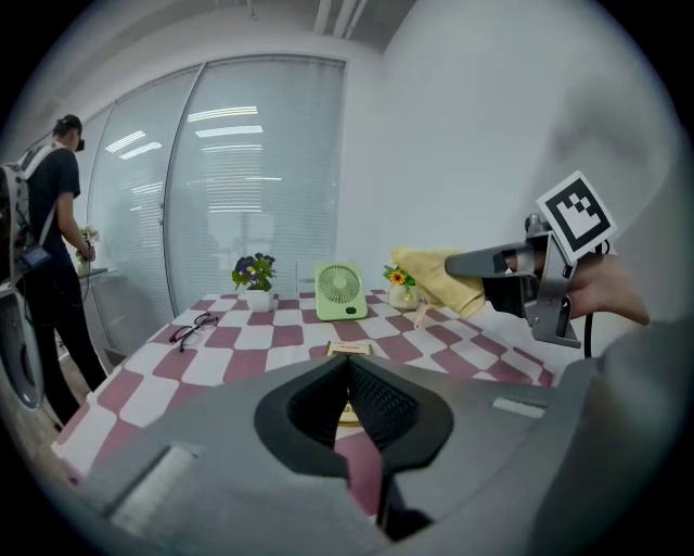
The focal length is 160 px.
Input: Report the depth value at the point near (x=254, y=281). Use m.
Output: 0.38
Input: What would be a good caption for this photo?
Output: Two grippers at work over a checkered tabletop.
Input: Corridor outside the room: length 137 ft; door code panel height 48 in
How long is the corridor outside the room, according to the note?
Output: 137 ft
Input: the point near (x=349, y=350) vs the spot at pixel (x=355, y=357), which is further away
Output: point near (x=349, y=350)
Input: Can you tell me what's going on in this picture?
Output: A gripper reaches over a table with a checkered cloth holding a green fan, potted flowers and glasses, while another gripper on the right holds a yellow cloth and a person stands on the left.
